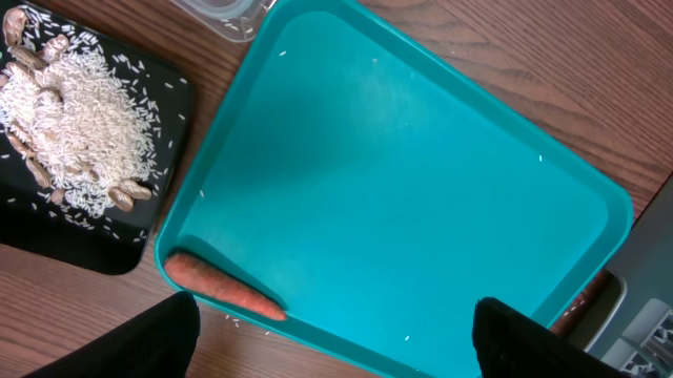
the black tray at pixel (36, 232) left/right of gripper	left
the teal tray at pixel (395, 205) left/right of gripper	right
the carrot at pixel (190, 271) left/right of gripper	left
